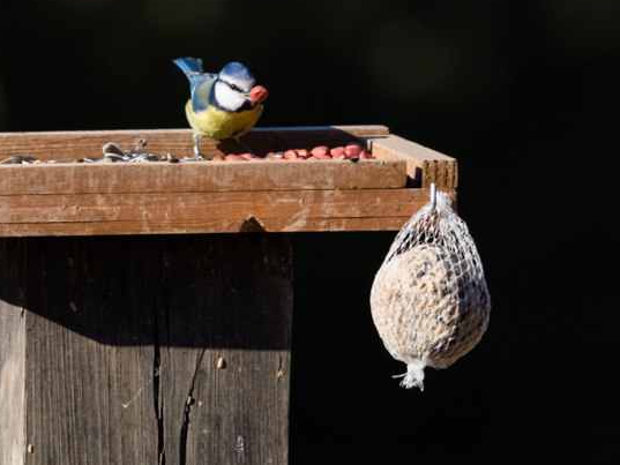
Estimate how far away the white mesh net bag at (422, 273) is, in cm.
786.0
